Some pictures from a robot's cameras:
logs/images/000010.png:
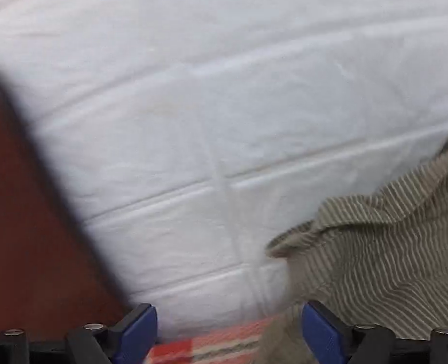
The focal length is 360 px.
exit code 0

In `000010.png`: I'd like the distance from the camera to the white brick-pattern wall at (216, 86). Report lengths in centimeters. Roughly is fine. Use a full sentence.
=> The depth at the white brick-pattern wall at (216, 86) is 24 centimeters.
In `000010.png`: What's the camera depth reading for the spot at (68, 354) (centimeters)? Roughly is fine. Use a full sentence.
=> The depth of the spot at (68, 354) is 8 centimeters.
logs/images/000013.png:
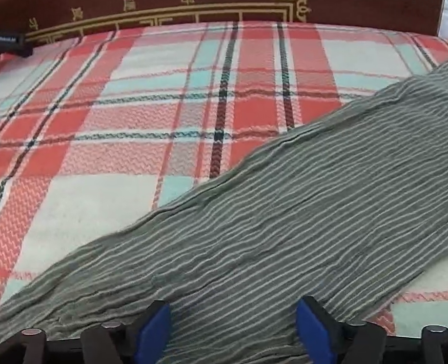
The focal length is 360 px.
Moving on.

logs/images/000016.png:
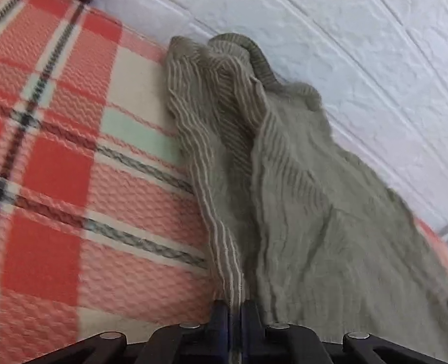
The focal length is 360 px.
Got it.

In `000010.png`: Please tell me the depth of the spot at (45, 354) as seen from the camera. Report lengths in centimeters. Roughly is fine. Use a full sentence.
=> From the lens, the spot at (45, 354) is about 8 centimeters away.
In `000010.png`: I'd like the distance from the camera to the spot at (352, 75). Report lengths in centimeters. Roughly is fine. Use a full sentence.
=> The spot at (352, 75) sits 24 centimeters from the camera.
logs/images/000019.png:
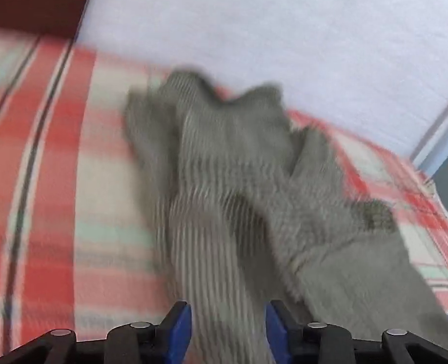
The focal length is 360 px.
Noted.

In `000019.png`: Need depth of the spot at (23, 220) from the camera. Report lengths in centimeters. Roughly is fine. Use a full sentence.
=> The estimated depth of the spot at (23, 220) from the camera is 23 centimeters.
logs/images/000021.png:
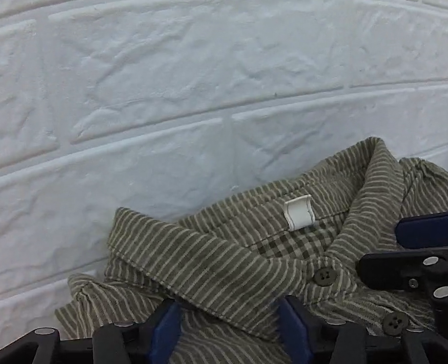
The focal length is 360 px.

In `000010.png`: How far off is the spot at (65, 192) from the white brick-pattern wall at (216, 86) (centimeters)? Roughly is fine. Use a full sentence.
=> In the real scene, the white brick-pattern wall at (216, 86) and the spot at (65, 192) are separated by 14 centimeters, point to point.
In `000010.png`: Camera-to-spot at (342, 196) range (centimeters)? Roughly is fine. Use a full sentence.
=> The z-distance from the camera to the spot at (342, 196) is 29 centimeters.
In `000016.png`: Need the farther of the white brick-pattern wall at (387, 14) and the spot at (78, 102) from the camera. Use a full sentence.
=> Comparing how far the white brick-pattern wall at (387, 14) and the spot at (78, 102) are from the camera, the farther is the white brick-pattern wall at (387, 14).
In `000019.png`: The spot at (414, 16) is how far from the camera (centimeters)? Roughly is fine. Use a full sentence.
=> The depth at the spot at (414, 16) is 60 centimeters.
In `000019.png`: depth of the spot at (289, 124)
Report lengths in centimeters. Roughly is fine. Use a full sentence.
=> The spot at (289, 124) sits 50 centimeters from the camera.
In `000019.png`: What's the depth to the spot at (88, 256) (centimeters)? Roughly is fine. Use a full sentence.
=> The photo places the spot at (88, 256) at a depth of 24 centimeters.
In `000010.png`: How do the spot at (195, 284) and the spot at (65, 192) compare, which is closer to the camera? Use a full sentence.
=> Between the spot at (195, 284) and the spot at (65, 192), the one closer to the camera is the spot at (65, 192).
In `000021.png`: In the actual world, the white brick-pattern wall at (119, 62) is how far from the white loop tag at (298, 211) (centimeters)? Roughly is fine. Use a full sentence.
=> The white loop tag at (298, 211) lies at a distance from the white brick-pattern wall at (119, 62) of about 12 centimeters.
